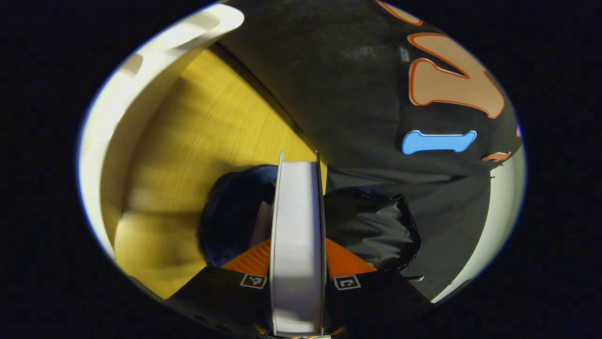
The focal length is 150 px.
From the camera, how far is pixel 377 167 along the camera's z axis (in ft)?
1.813

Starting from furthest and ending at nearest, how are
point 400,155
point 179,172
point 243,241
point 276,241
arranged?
point 400,155 → point 243,241 → point 179,172 → point 276,241

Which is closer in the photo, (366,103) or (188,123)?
(188,123)

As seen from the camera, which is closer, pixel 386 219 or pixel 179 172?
pixel 179 172

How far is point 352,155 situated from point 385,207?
0.310m

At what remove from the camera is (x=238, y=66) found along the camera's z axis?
234 mm

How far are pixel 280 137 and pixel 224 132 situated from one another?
7.10 inches

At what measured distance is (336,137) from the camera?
0.415 metres

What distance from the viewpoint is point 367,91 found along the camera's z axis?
0.218 meters

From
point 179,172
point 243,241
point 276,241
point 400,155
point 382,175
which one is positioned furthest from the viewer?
point 382,175

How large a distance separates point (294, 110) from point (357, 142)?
0.696 ft

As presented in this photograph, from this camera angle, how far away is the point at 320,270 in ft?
0.280

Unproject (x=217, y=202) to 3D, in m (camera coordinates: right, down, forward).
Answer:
(-0.116, 0.050, 0.184)

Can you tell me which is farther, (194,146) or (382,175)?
(382,175)

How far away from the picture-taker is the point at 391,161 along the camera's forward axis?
0.476 meters

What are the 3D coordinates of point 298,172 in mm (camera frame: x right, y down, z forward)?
(-1, 1, 138)

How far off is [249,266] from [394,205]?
0.813 feet

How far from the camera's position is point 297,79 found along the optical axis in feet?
0.762

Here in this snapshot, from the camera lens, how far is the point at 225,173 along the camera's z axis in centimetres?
24.0

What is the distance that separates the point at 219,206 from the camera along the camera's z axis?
0.612ft

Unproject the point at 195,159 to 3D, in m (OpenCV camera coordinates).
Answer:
(-0.157, -0.020, 0.186)

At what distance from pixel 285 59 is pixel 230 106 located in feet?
0.470

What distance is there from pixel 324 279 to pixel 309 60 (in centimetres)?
30.3
